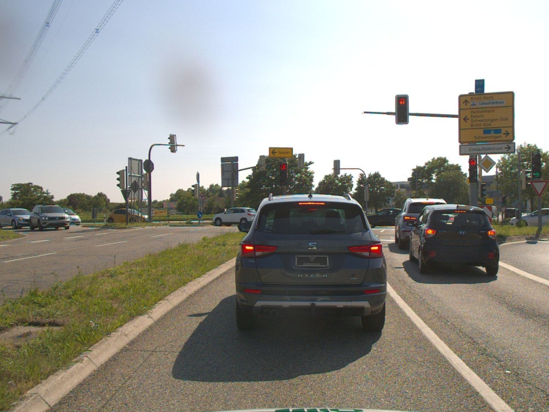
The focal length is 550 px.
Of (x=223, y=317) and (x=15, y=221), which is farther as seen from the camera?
(x=15, y=221)

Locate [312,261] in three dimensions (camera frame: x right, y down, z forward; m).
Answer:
(0.41, 0.57, 6.01)

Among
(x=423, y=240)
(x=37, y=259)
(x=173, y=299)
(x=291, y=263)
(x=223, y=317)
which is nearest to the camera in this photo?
(x=291, y=263)

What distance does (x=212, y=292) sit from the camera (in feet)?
31.1

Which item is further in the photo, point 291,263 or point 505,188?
point 505,188

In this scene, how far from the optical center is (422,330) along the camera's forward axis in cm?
665

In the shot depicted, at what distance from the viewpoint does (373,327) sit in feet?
20.8

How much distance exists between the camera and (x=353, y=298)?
5936 mm

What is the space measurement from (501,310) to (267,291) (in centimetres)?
393

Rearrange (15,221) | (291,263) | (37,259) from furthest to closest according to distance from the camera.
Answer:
1. (15,221)
2. (37,259)
3. (291,263)

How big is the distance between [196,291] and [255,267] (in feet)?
12.4

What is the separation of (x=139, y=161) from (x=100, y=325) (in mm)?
33145

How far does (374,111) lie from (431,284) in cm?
1804

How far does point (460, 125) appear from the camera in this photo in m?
26.4

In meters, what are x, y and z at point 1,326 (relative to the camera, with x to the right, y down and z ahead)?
(-2.97, 1.25, 6.14)

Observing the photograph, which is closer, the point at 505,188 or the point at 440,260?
the point at 440,260

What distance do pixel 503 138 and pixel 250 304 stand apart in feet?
74.8

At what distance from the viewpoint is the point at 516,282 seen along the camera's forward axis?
10808 millimetres

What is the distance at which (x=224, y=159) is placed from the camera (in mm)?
54926

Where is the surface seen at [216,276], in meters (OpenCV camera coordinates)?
(-1.18, 1.36, 11.33)

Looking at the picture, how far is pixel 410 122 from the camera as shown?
27.8 m

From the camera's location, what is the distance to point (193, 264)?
1198 centimetres

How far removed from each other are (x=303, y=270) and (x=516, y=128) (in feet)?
74.3
